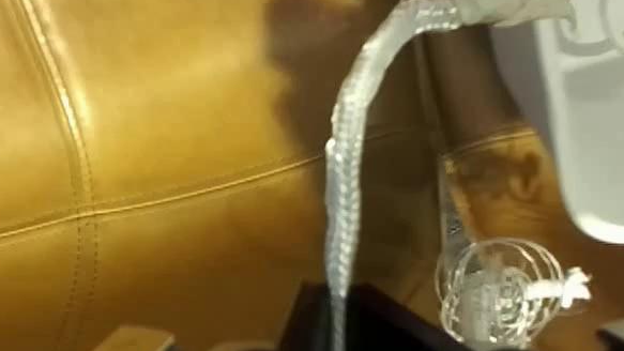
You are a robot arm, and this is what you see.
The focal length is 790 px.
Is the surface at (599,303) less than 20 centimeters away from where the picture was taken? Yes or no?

No

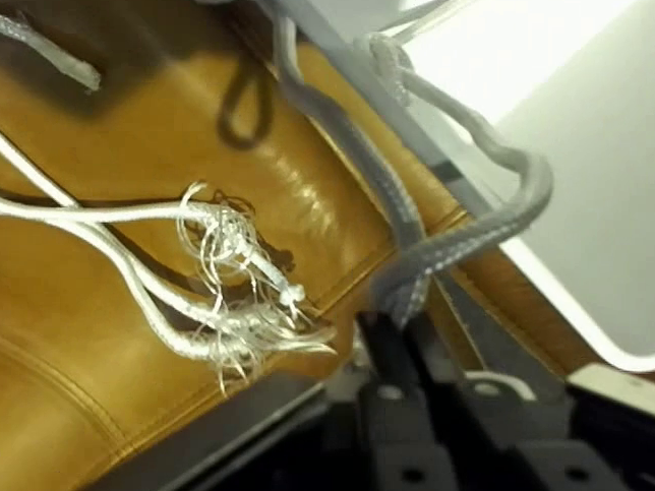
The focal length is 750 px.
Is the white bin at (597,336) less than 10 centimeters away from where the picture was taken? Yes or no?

No

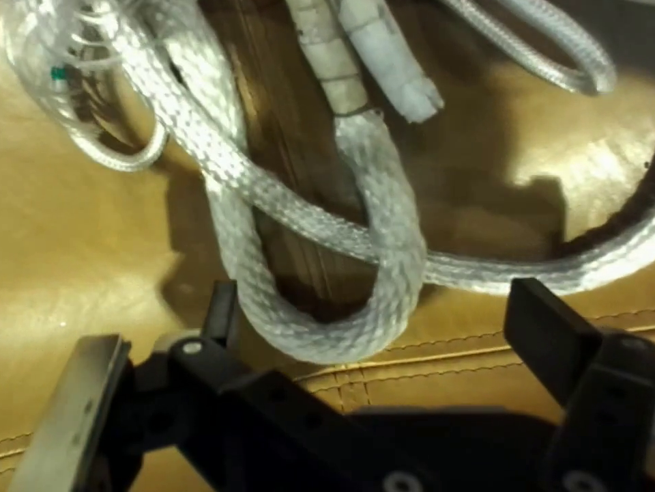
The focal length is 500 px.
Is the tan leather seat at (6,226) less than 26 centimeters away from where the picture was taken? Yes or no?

Yes

